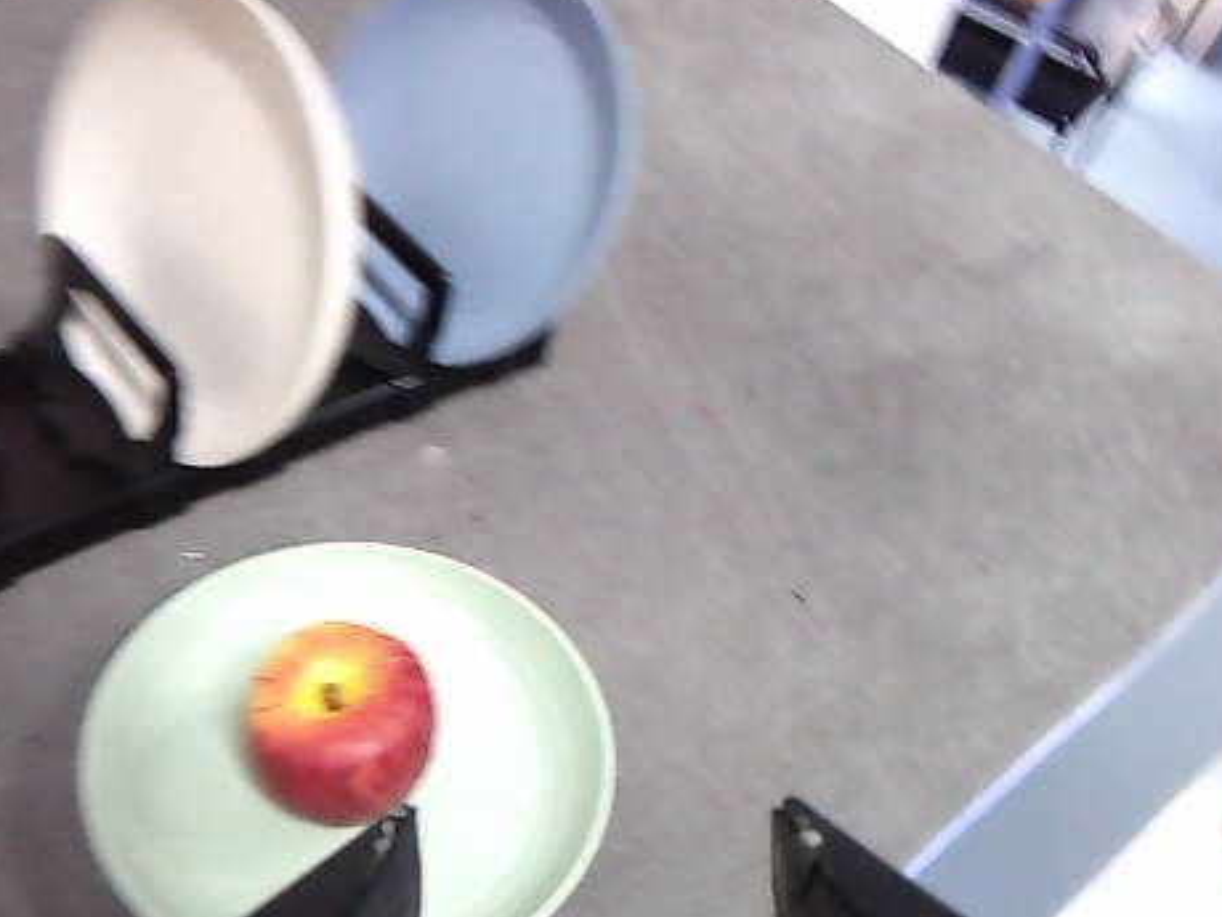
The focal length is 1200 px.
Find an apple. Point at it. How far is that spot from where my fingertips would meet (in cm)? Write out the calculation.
Where the fingertips would meet: pixel (598, 844), depth ~ 13.3 cm
Apple: pixel (341, 697), depth ~ 43.1 cm
Ahead = object depth - fingertip depth = 43.1 - 13.3 = 29.8 cm
Right of the fingertips ~ -9.2 cm
Down from the fingertips ~ 0.8 cm
Distance = sqrt(ahead**2 + right**2 + down**2) = sqrt(29.8**2 + (-9.2)**2 + 0.8**2) = 31.2 cm
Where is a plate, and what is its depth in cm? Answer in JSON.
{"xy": [192, 843], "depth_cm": 44.9}
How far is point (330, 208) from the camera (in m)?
0.46
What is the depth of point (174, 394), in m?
0.50
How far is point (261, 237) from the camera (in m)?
0.52
